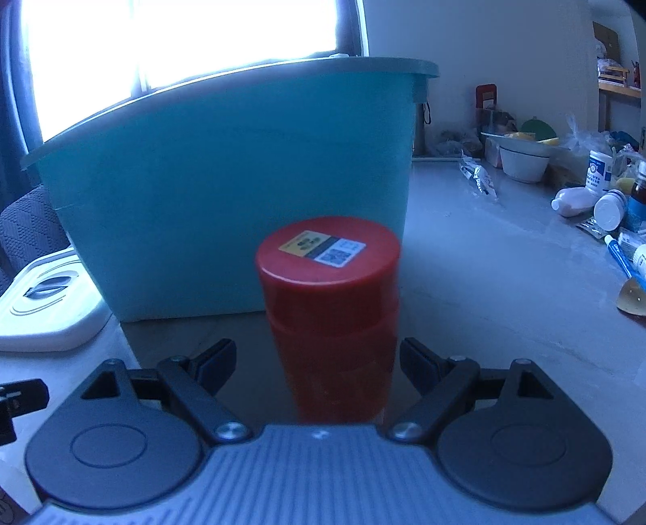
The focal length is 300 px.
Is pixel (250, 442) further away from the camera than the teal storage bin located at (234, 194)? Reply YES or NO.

NO

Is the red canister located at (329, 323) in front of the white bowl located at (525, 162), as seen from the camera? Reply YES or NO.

YES

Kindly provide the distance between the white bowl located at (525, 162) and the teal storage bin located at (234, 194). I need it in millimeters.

529 mm

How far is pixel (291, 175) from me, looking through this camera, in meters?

It's roughly 0.158 m from the lens.

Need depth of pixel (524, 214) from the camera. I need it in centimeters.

34.3 cm or so.

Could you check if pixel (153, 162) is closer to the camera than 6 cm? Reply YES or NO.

NO

